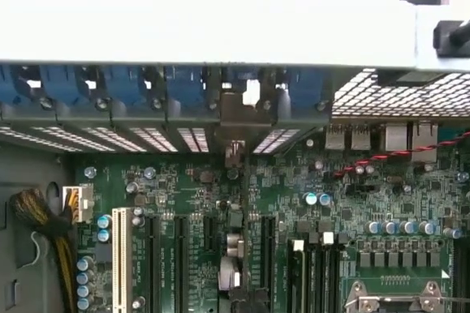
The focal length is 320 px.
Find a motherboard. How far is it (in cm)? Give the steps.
Pixel: (345, 245)
Opposite edges: (77, 238), (454, 247)
Span in the image = √((454 - 77)² + (247 - 238)²) = 377 px
True span ≈ 27.5 cm
Depth = focal length · true span / span in the image = 320 · 27.5 / 377 = 23.3 cm
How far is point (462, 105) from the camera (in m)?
0.169
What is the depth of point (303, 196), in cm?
23.0
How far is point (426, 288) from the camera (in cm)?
23.4
